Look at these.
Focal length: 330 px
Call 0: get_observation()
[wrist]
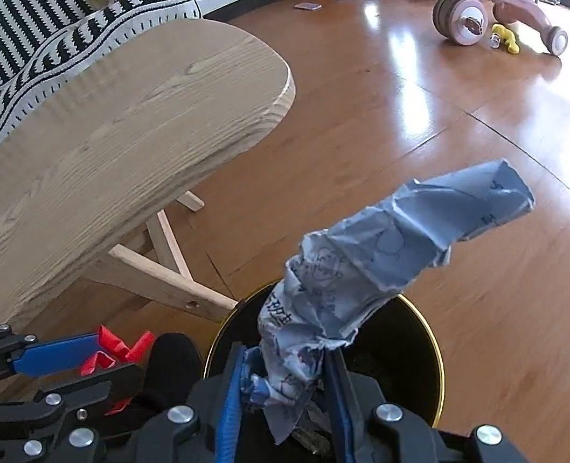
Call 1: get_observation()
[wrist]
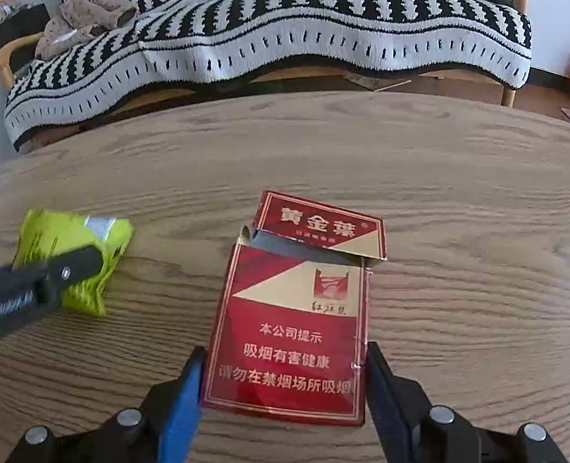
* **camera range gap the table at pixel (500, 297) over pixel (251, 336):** 4.5 centimetres
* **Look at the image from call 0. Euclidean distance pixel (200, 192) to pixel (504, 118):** 89.4 centimetres
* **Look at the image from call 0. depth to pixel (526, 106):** 78.8 centimetres
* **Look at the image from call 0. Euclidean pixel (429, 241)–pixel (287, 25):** 172.6 centimetres
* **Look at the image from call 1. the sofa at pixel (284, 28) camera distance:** 68.1 centimetres
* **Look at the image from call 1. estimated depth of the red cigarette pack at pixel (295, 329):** 11.0 centimetres
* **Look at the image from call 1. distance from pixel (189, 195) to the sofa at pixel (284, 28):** 64.2 centimetres
